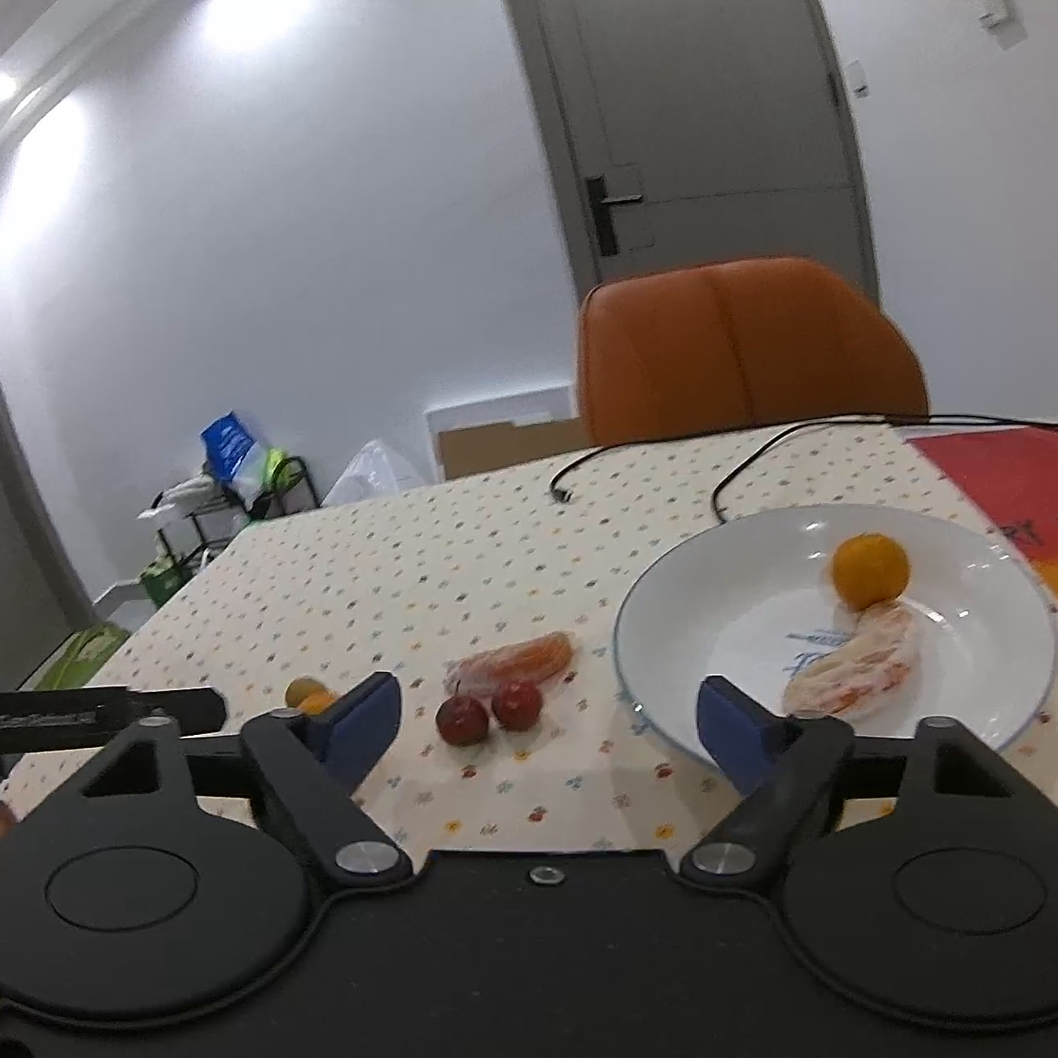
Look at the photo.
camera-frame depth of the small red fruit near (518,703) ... 28.1 cm.
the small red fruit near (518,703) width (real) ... 2.4 cm.
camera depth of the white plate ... 32.0 cm.
